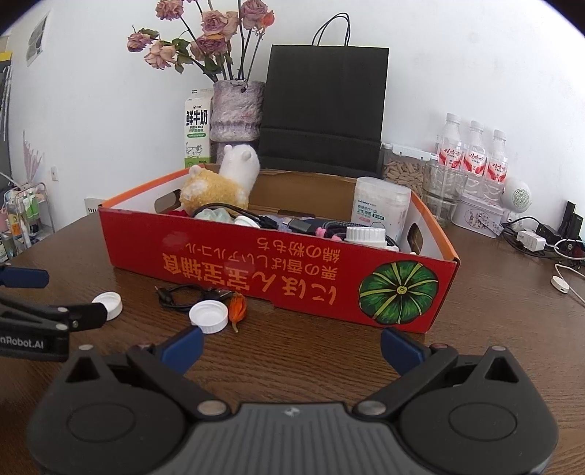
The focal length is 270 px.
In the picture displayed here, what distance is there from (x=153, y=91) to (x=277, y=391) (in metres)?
0.920

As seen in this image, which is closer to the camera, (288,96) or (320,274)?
(320,274)

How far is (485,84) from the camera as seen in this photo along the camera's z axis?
40.1 centimetres

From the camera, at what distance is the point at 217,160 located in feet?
2.001

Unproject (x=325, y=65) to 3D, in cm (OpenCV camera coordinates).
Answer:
(6.3, -39.3, 43.3)

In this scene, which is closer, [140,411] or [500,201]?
[140,411]

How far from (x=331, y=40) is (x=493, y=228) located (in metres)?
0.540

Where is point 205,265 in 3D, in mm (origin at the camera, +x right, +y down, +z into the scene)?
(-72, 1, 215)

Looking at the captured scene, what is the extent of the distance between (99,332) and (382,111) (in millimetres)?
534

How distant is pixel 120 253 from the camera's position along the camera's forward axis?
0.779 ft

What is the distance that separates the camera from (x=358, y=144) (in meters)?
0.479

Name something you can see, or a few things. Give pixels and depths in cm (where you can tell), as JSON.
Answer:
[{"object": "small orange dried pod", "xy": [238, 309], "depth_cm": 20.3}, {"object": "red cardboard box", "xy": [255, 270], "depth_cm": 20.5}, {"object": "coiled black cable", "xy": [186, 294]}]

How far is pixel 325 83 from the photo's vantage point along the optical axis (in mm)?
448

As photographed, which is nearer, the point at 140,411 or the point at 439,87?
the point at 140,411

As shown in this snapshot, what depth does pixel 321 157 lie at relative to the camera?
20.31 inches

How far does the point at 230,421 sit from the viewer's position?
0.050 metres

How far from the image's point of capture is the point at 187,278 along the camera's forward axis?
229mm

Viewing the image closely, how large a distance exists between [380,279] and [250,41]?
0.640 m
